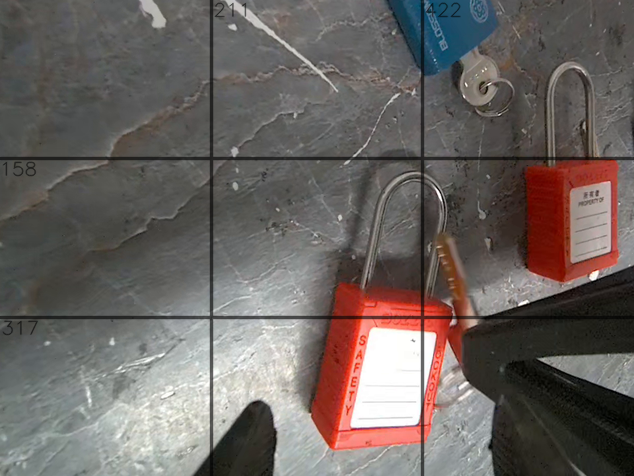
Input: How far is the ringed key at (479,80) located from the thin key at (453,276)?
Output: Roughly 0.071m.
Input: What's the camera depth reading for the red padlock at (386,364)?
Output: Roughly 0.151m.
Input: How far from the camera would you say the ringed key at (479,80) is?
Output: Roughly 0.158m.
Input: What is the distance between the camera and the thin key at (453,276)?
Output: Roughly 0.165m.
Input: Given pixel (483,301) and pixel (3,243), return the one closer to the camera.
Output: Pixel (3,243).
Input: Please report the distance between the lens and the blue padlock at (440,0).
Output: Roughly 0.139m.
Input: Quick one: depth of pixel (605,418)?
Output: Roughly 0.130m.
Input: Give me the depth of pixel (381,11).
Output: Roughly 0.147m.
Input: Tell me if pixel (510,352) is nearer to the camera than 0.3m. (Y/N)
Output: Y.
